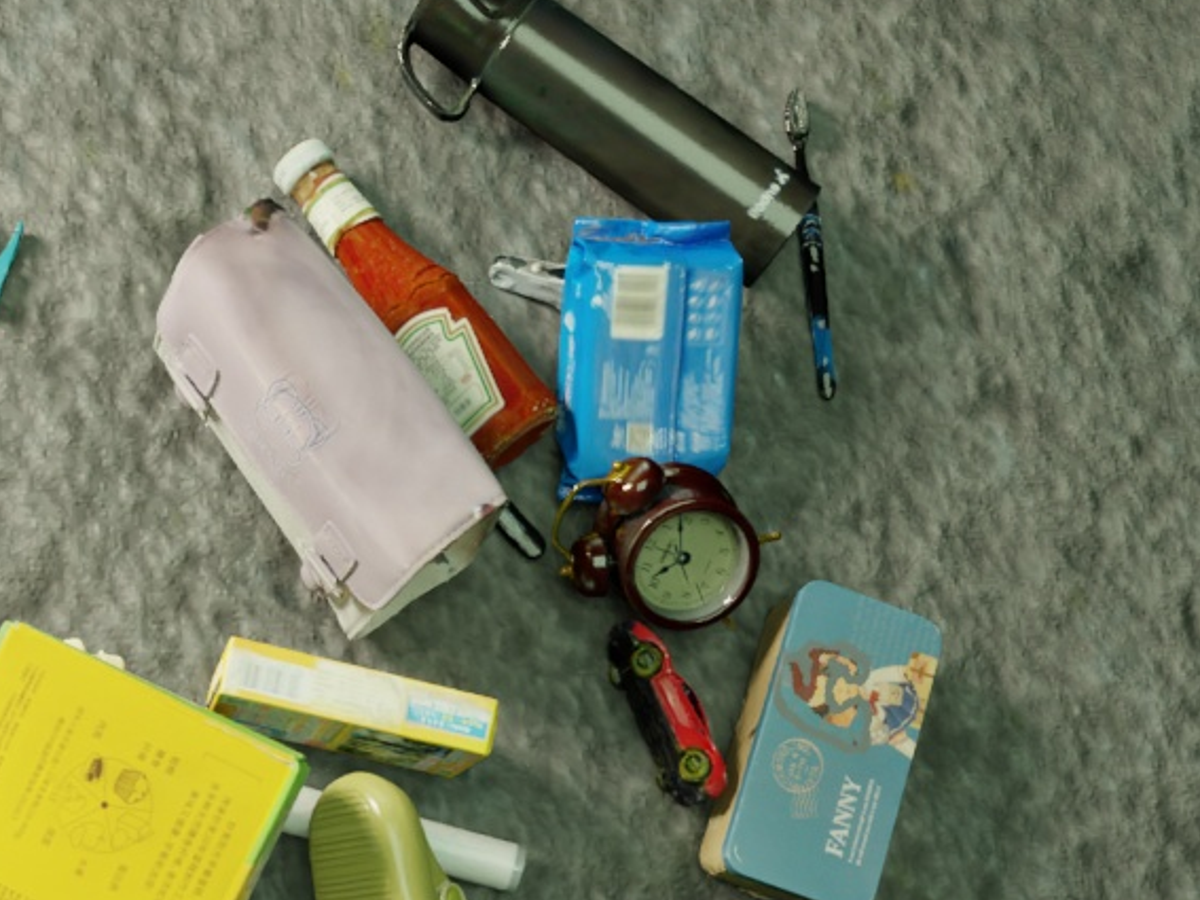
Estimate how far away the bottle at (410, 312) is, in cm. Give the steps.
Endpoints: (297, 143), (533, 444)
Actual size ≈ 20.8 cm
Size in the image = √((533 - 297)² + (444 - 143)²) = 382 px
Focal length ≈ 1940 px
Distance from the camera = focal length × actual size / size in the image = 1940 × 20.8 / 382 = 105.6 cm
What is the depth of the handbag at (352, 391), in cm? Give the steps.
Endpoints: (193, 240), (444, 583)
Actual size ≈ 21.6 cm
Size in the image = √((444 - 193)² + (583 - 240)²) = 425 px
Distance from the camera = focal length × actual size / size in the image = 1940 × 21.6 / 425 = 98.6 cm
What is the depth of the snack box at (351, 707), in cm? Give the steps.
Endpoints: (212, 677), (493, 745)
Actual size ≈ 14.8 cm
Size in the image = √((493 - 212)² + (745 - 677)²) = 289 px
Distance from the camera = focal length × actual size / size in the image = 1940 × 14.8 / 289 = 99.3 cm
